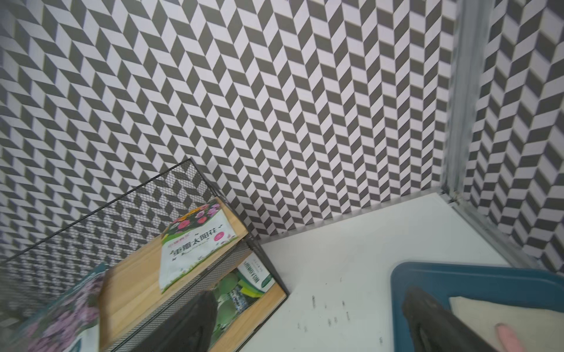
Find how much deeper the spot at pixel (260, 285) is than the spot at pixel (284, 339) in this image. Answer: 6.9 centimeters
Find how much deeper the spot at pixel (344, 254) is than the spot at pixel (359, 299) in this image. Answer: 8.3 centimeters
Find how much deeper the spot at pixel (378, 272) is than the spot at pixel (196, 228) in this image. Answer: 4.6 centimeters
